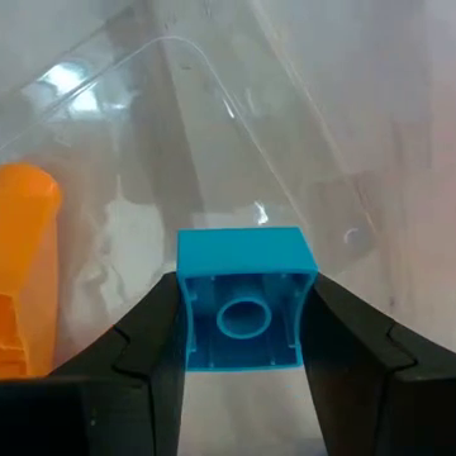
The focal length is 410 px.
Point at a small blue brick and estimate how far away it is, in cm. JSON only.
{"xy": [246, 266], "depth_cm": 9.1}
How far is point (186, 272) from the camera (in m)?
0.090
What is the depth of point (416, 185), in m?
0.176
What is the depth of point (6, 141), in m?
0.159
